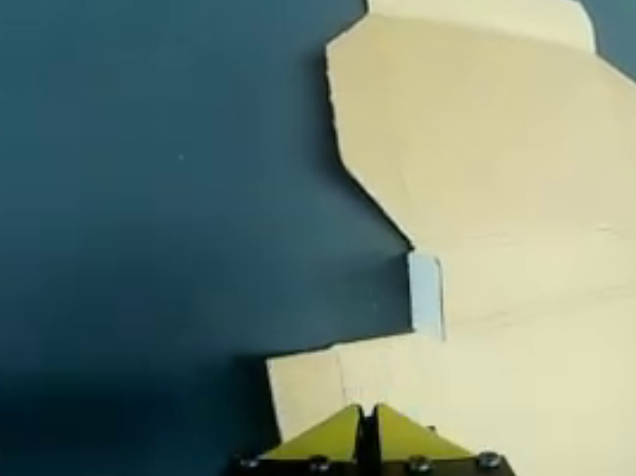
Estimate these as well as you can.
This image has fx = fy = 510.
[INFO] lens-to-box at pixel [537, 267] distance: 259 millimeters
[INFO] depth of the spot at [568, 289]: 263 millimeters
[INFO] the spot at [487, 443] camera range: 229 millimeters
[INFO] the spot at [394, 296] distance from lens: 233 millimeters
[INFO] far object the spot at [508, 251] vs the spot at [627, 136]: the spot at [627, 136]
